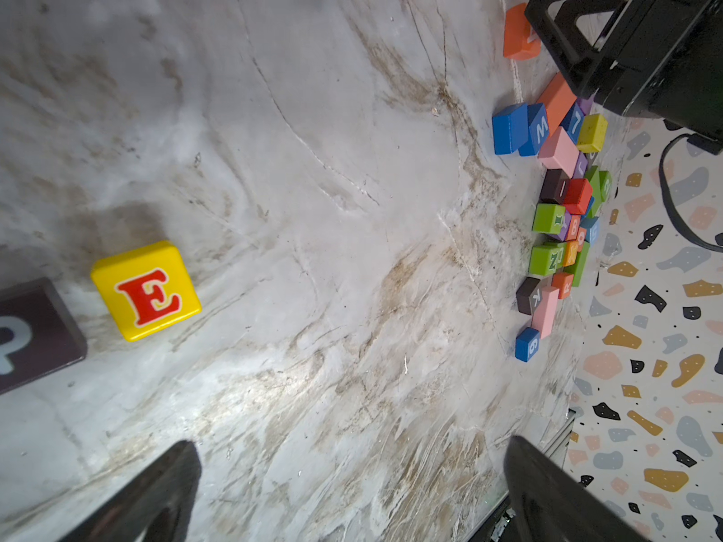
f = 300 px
What is the depth value of the orange-red block at column 563, row 283?
[A] 186.7 cm [B] 66.1 cm [C] 111.1 cm [D] 39.3 cm
Answer:
[D] 39.3 cm
How far do the fingertips need to slide left or right to match up with the orange-red block at column 563, row 283?
[A] right by 27.2 cm [B] left by 27.2 cm
Answer:
[A] right by 27.2 cm
